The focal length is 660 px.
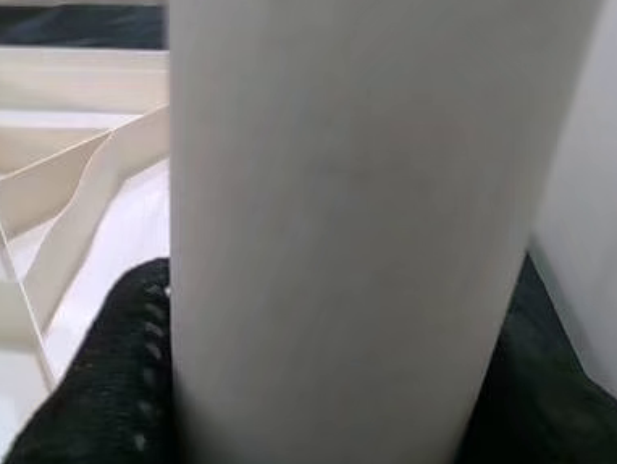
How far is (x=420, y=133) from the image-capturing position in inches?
2.12

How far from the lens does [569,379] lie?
6.7 centimetres

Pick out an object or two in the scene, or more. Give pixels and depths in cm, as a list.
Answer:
- leg [359,206]: 5.3 cm

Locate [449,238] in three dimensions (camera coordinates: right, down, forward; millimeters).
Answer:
(11, 1, 55)

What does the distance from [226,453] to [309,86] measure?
0.121ft

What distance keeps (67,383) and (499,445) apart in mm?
44

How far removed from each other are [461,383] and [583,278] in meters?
0.318

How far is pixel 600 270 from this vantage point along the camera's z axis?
1.117ft

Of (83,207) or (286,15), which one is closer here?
(286,15)

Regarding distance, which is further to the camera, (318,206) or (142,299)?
(142,299)

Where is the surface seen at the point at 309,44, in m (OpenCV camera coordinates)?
(0.000, -0.015, 0.053)

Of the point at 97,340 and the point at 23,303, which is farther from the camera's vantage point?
the point at 23,303

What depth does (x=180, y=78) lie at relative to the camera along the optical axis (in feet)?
0.185

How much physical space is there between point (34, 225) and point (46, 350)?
0.116 metres

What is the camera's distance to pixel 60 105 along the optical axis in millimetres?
485

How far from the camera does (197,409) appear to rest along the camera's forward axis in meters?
0.064

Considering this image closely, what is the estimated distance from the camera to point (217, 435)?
64 mm

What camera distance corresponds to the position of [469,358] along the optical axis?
0.204 ft
